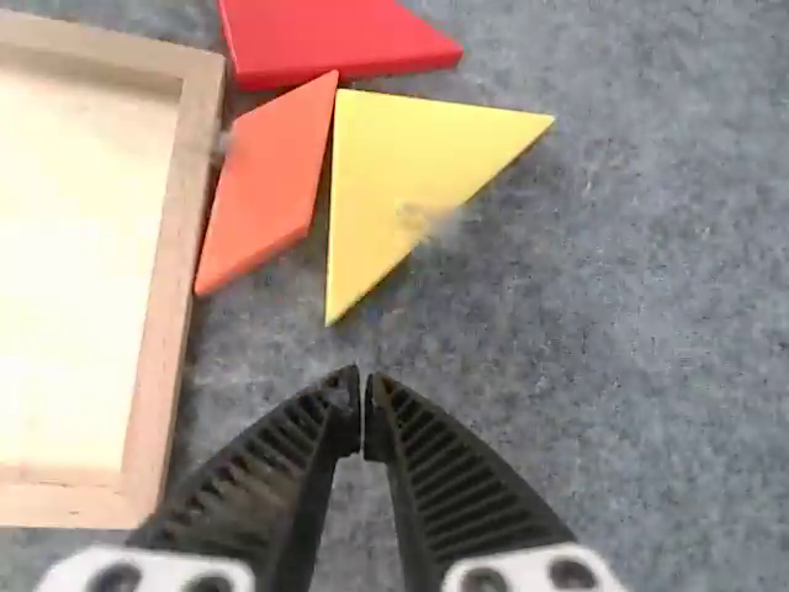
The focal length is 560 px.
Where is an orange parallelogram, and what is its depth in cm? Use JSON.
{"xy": [265, 179], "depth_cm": 14.6}
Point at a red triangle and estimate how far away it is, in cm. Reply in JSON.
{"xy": [327, 37], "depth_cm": 16.2}
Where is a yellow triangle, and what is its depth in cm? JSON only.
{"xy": [395, 185], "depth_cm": 15.2}
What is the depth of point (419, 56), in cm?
16.8
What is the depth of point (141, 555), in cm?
7.5
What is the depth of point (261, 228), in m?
0.143
